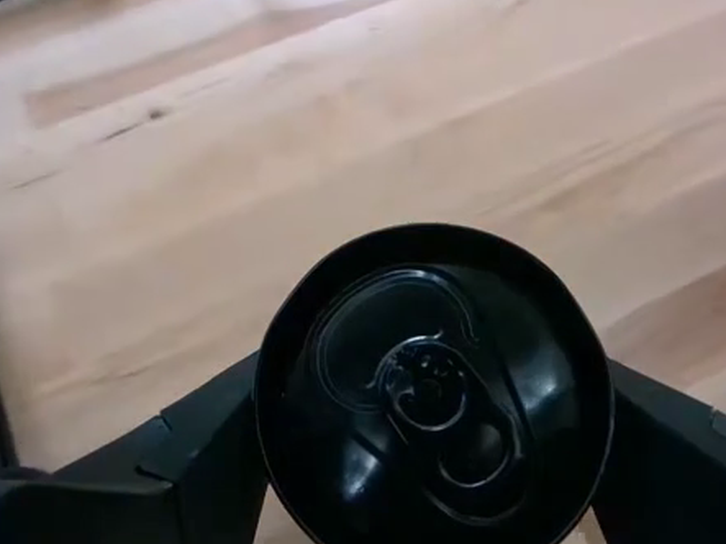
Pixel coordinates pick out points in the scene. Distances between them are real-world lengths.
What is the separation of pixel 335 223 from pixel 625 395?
209mm

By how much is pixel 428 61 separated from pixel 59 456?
0.28 metres

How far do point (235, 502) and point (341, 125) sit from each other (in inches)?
9.63

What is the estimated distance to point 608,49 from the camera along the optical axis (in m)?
0.31

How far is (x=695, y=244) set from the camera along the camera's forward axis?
0.27m

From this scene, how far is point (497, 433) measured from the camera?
81mm

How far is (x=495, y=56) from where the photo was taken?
0.31m

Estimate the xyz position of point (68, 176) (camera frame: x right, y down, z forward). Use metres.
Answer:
(-0.158, -0.051, 0.286)

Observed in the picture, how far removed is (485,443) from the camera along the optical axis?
0.08 m

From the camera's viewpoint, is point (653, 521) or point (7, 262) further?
point (7, 262)

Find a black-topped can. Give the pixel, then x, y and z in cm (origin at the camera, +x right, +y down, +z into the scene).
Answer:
(431,397), at (1.1, 2.0, 8.3)

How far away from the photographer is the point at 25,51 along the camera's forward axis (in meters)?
0.31

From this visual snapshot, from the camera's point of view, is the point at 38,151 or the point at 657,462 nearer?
the point at 657,462

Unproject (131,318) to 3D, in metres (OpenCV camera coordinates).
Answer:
(-0.114, 0.023, 0.264)

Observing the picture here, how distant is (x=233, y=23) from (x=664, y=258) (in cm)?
27.4

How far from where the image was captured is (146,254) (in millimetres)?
273

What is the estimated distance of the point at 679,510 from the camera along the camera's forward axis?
0.07 metres
